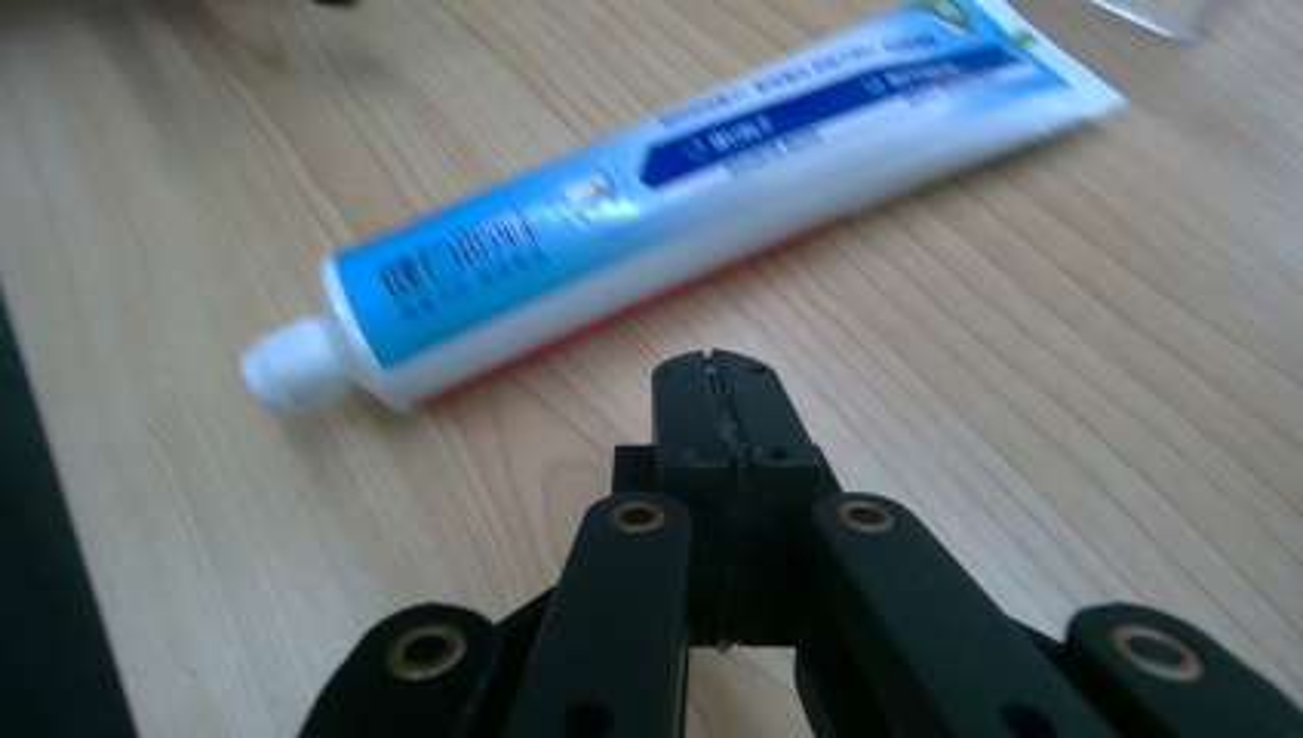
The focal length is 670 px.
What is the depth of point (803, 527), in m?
0.074
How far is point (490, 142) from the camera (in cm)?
19.3
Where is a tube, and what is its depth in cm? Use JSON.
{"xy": [662, 198], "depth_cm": 14.0}
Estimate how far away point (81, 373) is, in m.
0.174
